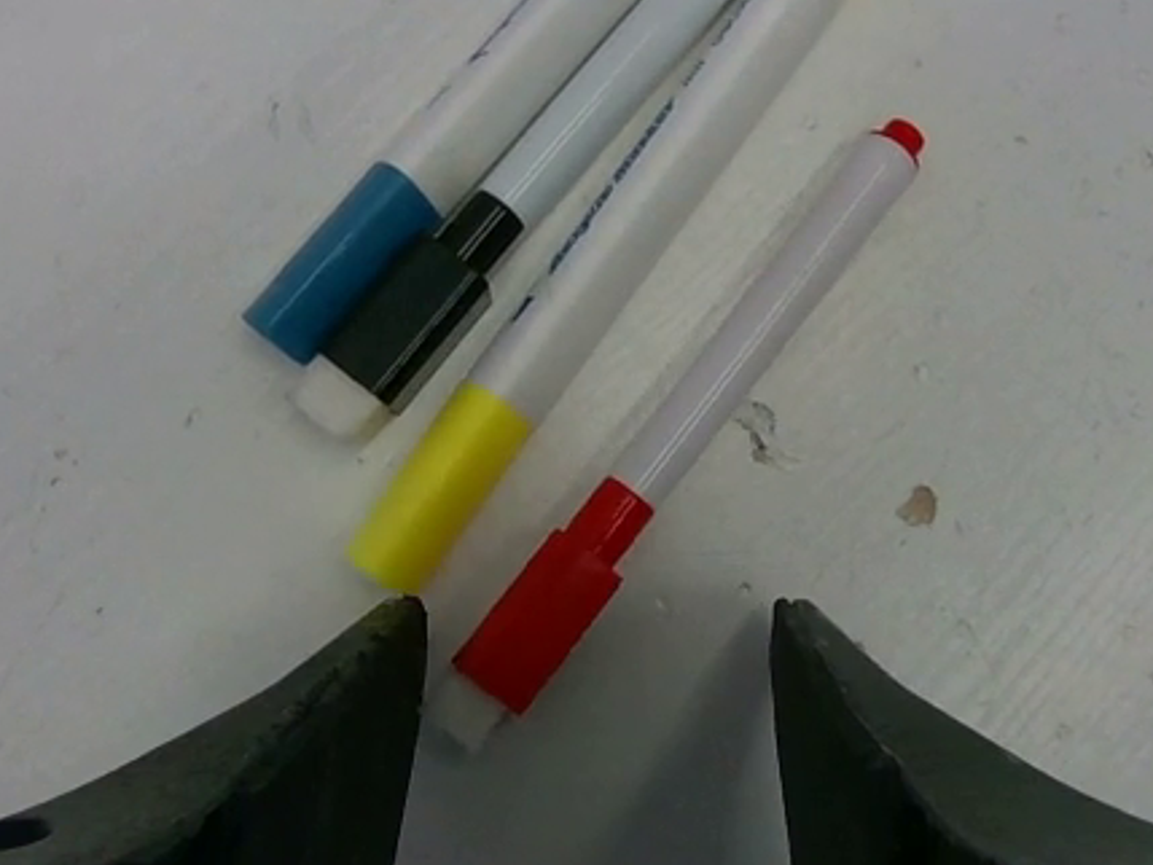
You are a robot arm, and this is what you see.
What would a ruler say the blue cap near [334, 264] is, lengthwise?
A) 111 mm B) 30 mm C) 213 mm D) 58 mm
B)
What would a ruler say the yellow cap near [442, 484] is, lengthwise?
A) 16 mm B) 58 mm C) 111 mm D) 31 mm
D)
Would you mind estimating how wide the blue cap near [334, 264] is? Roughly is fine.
11 mm
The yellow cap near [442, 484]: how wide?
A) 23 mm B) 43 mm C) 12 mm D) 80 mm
C)
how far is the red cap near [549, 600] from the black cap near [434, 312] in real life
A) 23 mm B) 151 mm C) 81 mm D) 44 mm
D)
